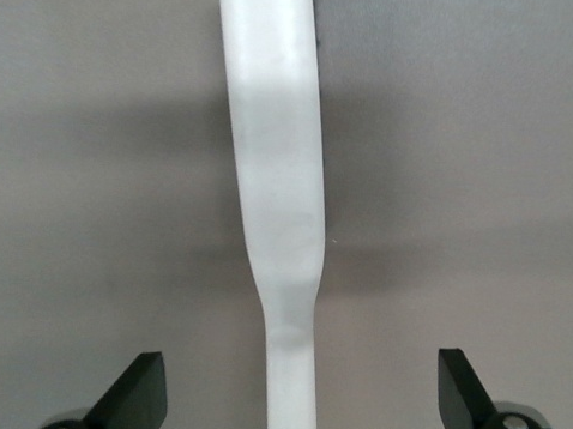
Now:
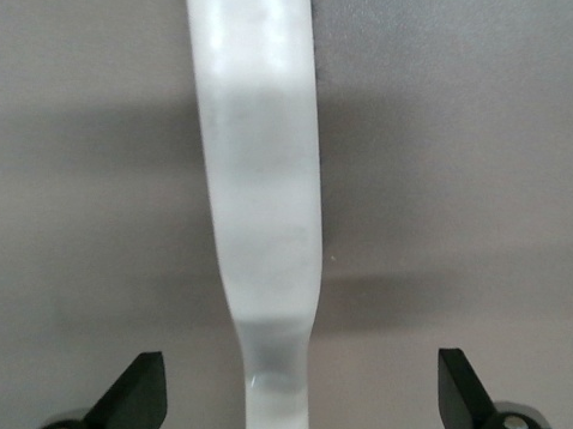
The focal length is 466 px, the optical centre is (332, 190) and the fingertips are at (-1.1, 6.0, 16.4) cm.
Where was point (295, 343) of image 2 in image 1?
[304, 308]
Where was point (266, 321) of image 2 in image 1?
[281, 288]
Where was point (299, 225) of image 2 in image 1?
[307, 209]
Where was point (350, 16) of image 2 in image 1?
[347, 46]
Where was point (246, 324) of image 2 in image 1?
[267, 285]
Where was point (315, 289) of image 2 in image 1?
[320, 263]
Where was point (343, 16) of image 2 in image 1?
[341, 46]
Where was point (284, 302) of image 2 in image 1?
[296, 270]
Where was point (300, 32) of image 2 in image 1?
[308, 68]
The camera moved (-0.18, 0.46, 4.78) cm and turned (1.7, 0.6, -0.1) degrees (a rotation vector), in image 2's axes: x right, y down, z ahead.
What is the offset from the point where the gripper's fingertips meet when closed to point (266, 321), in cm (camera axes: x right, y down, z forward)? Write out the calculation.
In image 1: (281, 288)
Lens distortion: small, but there's too little parallax to triangulate reliably
Depth by eye ≈ 16.5 cm
Right of the camera = (x - centre x) * depth / focal length = (266 - 332) * 16.5 / 466 = -2.3 cm
Down from the camera = (y - centre y) * depth / focal length = (321 - 190) * 16.5 / 466 = 4.6 cm
Offset = (right, down, depth) - fingertips = (-2.3, 4.6, 16.5) - (-1.1, 6.0, 16.4) = (-1.2, -1.4, 0.1) cm
Would closing now pinch that exact spot? maybe
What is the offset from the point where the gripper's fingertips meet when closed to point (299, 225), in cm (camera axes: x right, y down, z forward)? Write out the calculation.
In image 1: (307, 209)
Lens distortion: small
With the camera's turn undone = (307, 209) rotated by (-1.7, -0.6, 0.1) degrees = (302, 223)
Disparity in x = 302 - 299 = 3 px, too small to triangulate
Depth by eye ≈ 15.9 cm
Right of the camera = (x - centre x) * depth / focal length = (299 - 332) * 15.9 / 466 = -1.1 cm
Down from the camera = (y - centre y) * depth / focal length = (225 - 190) * 15.9 / 466 = 1.2 cm
Offset = (right, down, depth) - fingertips = (-1.1, 1.2, 15.9) - (-1.1, 6.0, 16.4) = (0.0, -4.8, -0.5) cm
Would closing now pinch that exact spot? no
